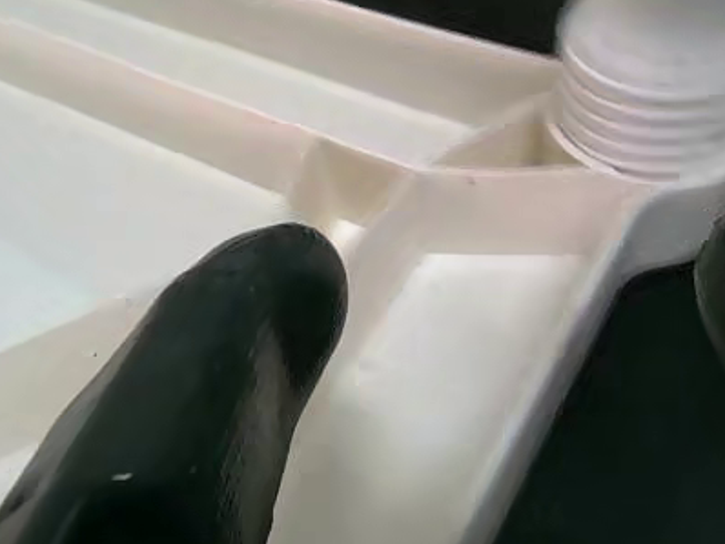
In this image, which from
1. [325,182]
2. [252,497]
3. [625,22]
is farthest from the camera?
[325,182]

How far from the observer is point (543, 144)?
195 mm

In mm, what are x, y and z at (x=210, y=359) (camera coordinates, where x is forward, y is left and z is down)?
(69, 13, 8)

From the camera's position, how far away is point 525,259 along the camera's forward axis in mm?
186

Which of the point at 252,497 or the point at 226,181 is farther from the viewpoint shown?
the point at 226,181

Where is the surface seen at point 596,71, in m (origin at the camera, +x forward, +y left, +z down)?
(0.164, -0.054, -0.046)

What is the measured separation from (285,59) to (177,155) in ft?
0.163

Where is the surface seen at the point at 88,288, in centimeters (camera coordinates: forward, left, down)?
(21.1, 7.3, 0.4)

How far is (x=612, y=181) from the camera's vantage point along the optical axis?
17.2 cm

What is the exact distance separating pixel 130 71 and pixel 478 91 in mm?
110

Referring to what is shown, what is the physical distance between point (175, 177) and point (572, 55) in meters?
0.128

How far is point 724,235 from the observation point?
0.093 m

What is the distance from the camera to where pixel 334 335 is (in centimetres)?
9.7

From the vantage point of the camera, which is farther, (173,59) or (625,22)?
(173,59)

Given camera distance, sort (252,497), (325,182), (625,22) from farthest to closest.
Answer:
(325,182)
(625,22)
(252,497)

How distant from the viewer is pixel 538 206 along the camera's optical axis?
182 mm

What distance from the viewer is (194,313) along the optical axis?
0.074 meters

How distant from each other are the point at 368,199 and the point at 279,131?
0.033m

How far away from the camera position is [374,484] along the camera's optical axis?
6.24 inches

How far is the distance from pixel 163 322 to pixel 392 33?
0.169 m

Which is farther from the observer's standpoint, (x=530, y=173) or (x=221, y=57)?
(x=221, y=57)

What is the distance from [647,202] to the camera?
0.555 ft
